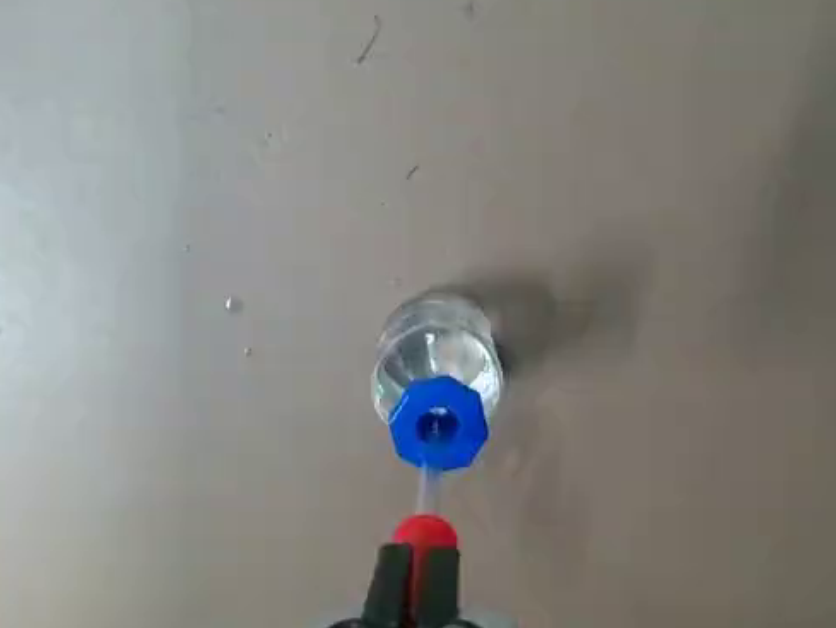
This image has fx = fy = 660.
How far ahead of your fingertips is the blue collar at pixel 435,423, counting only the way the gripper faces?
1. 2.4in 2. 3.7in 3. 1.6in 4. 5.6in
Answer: 2
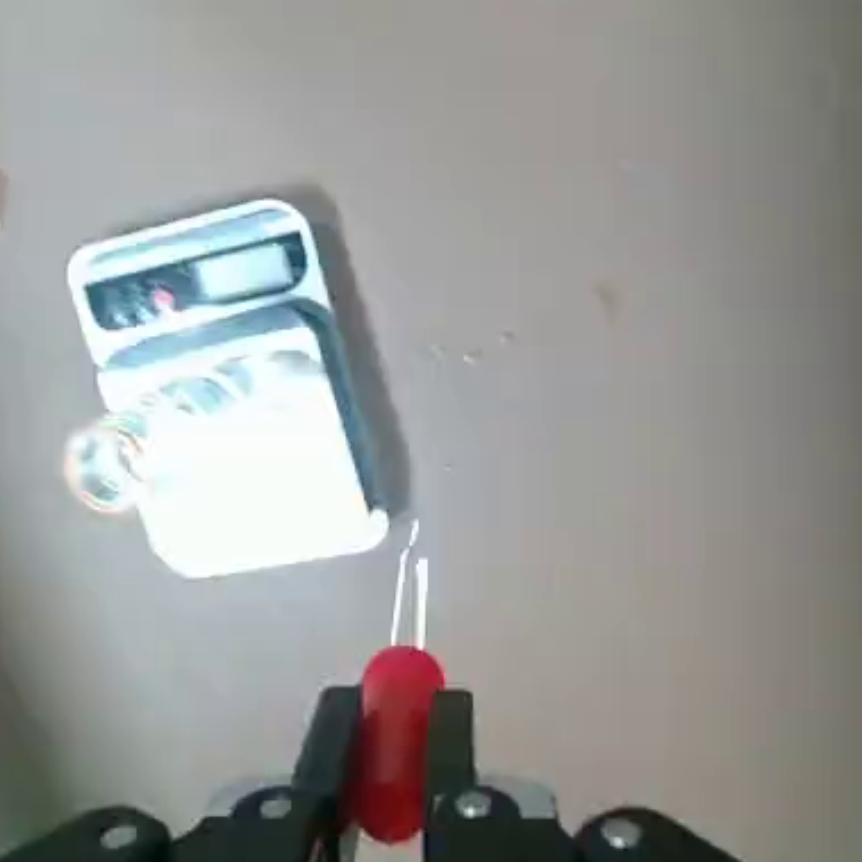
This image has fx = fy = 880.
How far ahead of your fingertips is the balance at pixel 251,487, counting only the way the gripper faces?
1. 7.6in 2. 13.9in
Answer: 2
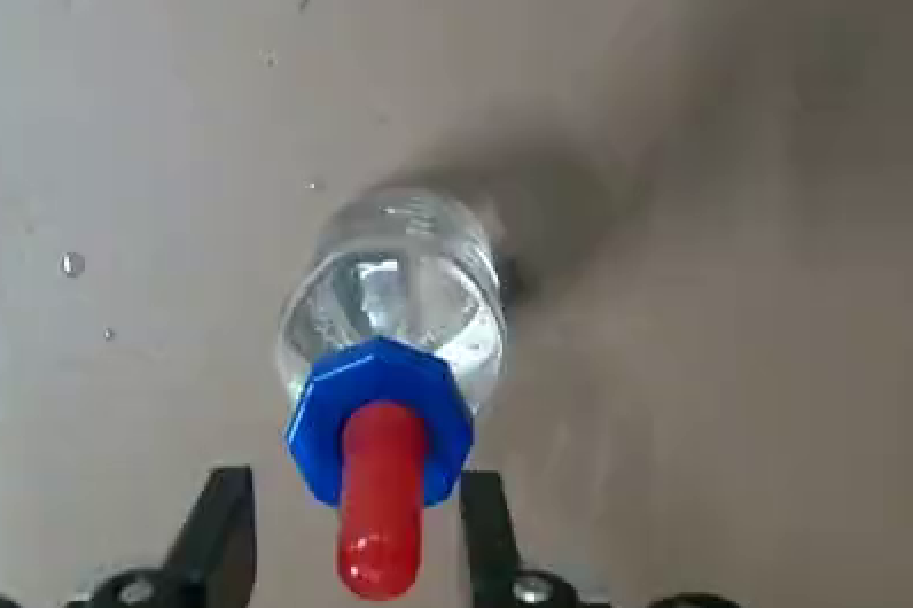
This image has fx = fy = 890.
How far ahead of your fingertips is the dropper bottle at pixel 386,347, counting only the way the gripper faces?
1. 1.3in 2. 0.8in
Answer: 2
